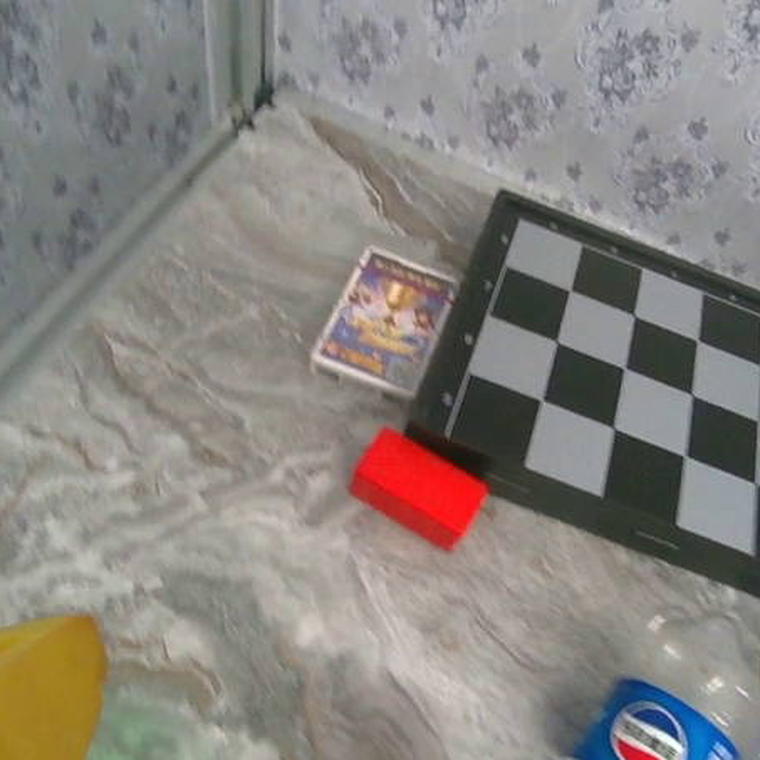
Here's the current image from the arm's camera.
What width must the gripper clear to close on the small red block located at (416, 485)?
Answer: 4cm.
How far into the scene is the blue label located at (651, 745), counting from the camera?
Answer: 25cm.
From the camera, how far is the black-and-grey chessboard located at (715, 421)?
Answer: 35cm.
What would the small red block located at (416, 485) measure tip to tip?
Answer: 6cm.
